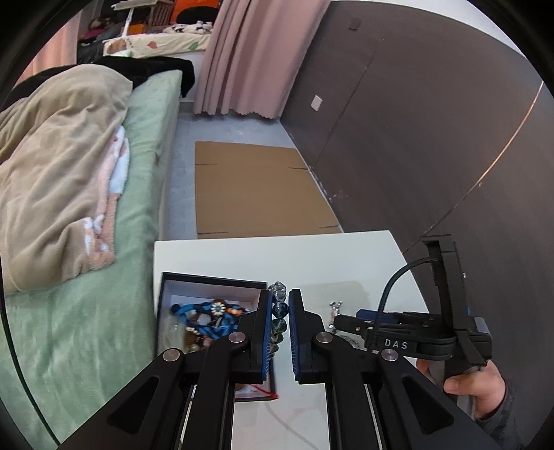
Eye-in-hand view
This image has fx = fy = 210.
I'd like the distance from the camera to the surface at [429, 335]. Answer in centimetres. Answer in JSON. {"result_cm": 12.8}
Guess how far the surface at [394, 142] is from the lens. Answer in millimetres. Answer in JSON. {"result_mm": 700}
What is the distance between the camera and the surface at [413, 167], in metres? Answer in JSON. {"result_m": 0.644}
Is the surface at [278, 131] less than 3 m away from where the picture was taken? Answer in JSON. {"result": true}
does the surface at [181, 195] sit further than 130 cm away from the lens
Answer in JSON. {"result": false}
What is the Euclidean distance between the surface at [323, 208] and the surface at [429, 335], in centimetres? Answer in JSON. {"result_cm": 99.8}
